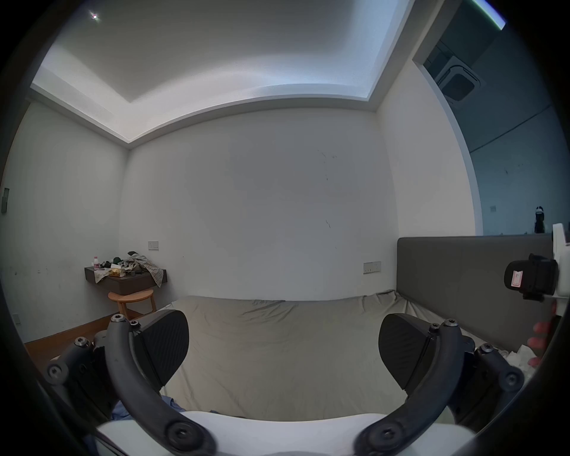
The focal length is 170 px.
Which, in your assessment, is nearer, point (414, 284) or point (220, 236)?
point (414, 284)

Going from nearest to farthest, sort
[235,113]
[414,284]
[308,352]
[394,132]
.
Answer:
[308,352] → [414,284] → [394,132] → [235,113]

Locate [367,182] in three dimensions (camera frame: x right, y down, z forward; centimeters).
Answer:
(74.2, -41.8, 138.0)

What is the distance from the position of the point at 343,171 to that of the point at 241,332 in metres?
1.47

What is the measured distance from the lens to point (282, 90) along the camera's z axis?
54.26 inches

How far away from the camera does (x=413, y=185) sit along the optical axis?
1.08 m

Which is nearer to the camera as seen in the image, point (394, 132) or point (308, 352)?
point (308, 352)

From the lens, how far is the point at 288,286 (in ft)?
4.54

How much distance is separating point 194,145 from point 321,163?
1.36 m

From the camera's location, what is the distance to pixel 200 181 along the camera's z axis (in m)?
1.49

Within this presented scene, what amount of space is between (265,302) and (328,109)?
1975mm

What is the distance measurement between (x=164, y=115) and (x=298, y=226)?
2216mm

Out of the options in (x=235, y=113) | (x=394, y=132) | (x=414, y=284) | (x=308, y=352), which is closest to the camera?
(x=308, y=352)

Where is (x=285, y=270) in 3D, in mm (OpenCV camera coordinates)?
(4, 346, 1391)

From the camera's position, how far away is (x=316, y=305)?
124.7 cm

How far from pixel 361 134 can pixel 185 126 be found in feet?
6.43

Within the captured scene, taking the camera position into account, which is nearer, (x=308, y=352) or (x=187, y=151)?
(x=308, y=352)

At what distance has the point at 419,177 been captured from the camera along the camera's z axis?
99.1 cm

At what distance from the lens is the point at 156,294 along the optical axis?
4.817 ft

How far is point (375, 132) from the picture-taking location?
1.40 metres

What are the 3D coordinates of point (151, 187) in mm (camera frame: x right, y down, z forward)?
(-1563, -488, 1537)

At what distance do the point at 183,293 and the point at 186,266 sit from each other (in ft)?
1.00

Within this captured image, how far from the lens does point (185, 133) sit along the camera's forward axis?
1.54m
